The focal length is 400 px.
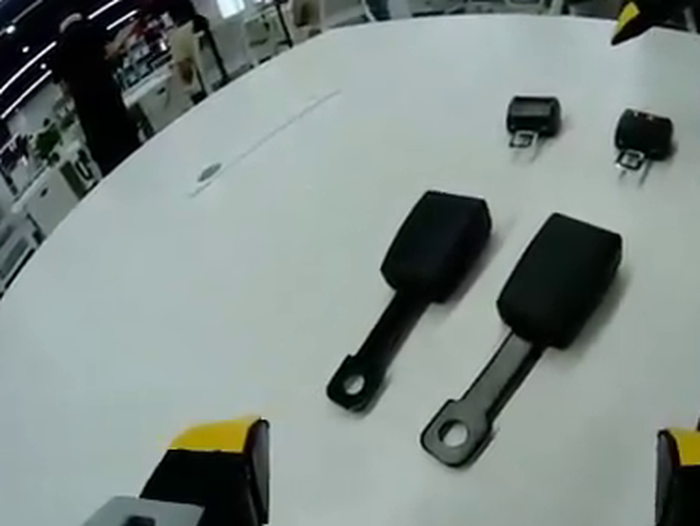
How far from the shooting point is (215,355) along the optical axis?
287 millimetres

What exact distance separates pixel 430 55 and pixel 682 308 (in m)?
0.547

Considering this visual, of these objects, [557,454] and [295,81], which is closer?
[557,454]

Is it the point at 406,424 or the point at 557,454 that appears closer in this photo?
the point at 557,454

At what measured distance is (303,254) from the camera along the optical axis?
0.325 meters

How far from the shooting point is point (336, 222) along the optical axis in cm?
33.7

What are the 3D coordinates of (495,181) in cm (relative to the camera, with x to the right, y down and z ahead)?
(11.6, -6.6, 30.0)

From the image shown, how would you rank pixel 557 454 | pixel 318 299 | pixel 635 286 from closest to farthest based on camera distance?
pixel 557 454
pixel 635 286
pixel 318 299

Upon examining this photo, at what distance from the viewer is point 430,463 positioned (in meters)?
0.180

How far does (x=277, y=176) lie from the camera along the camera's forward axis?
1.433 ft

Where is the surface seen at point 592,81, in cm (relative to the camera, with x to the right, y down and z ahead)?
(27.1, -21.5, 36.3)

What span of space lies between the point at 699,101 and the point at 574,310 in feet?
1.106

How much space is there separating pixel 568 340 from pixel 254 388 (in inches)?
7.72

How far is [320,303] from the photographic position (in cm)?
28.2

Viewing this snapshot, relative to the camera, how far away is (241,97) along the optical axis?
74.8 cm

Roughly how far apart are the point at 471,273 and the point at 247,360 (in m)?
0.167

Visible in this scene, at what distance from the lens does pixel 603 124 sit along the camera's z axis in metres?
0.303

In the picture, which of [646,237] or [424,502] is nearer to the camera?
[424,502]

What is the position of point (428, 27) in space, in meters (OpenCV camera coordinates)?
(0.137, -0.489, 0.711)

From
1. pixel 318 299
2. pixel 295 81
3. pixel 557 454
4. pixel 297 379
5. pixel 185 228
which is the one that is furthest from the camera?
pixel 295 81

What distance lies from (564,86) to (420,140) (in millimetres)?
187

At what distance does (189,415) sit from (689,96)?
0.566 metres

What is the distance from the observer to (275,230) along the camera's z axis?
1.194ft
